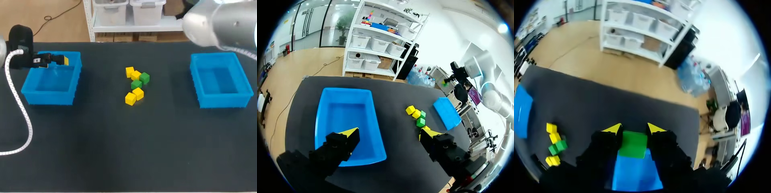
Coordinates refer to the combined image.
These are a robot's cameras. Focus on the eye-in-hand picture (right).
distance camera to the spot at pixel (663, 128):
280mm
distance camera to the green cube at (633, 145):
101mm
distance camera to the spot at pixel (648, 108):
295mm
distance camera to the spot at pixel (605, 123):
238mm
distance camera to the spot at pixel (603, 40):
1143mm
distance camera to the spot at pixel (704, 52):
1223mm
